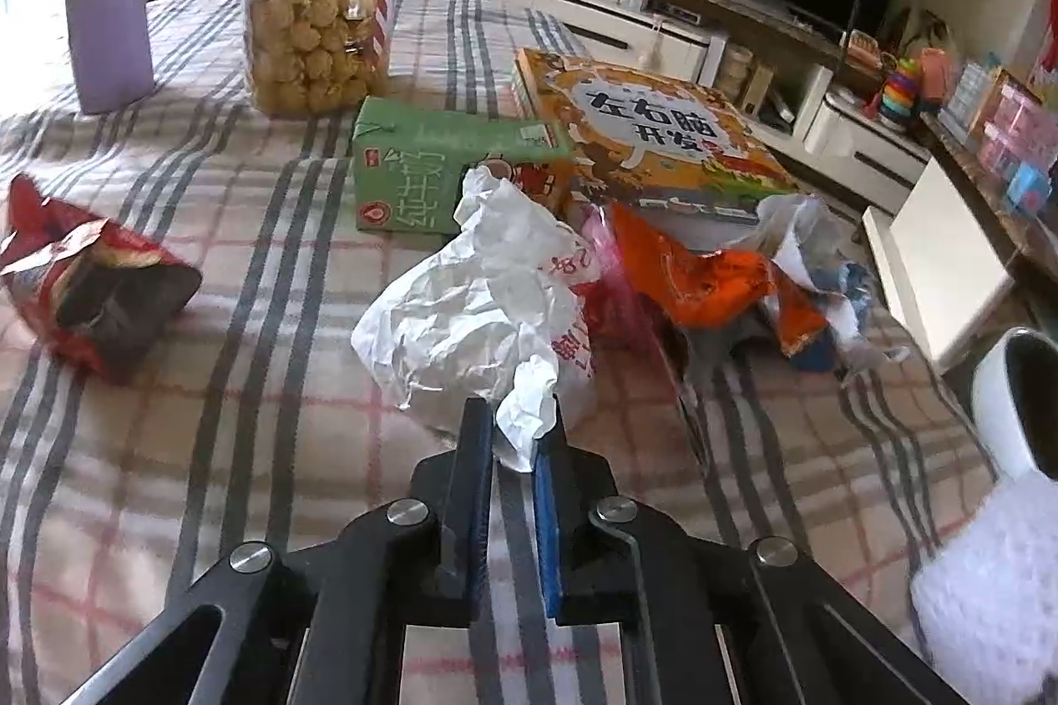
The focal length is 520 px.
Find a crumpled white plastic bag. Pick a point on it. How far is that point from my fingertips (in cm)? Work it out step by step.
Where the fingertips would meet: at (510, 418), depth: about 13.1 cm
Crumpled white plastic bag: at (479, 311), depth: about 12.3 cm
Ahead = object depth - fingertip depth = 12.3 - 13.1 = -0.8 cm
Right of the fingertips: about -0.7 cm
Down from the fingertips: about -2.8 cm
Total distance = sqrt(ahead^2 + right^2 + down^2) = sqrt((-0.8)^2 + (-0.7)^2 + (-2.8)^2) = 3.0 cm
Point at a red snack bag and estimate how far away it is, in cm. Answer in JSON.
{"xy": [87, 286], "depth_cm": 11.4}
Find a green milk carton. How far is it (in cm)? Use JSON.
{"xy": [437, 165], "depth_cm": 19.8}
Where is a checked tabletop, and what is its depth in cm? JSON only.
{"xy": [87, 461], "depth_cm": 11.2}
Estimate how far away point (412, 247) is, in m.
0.211
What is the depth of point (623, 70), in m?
0.331
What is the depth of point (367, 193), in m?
0.204
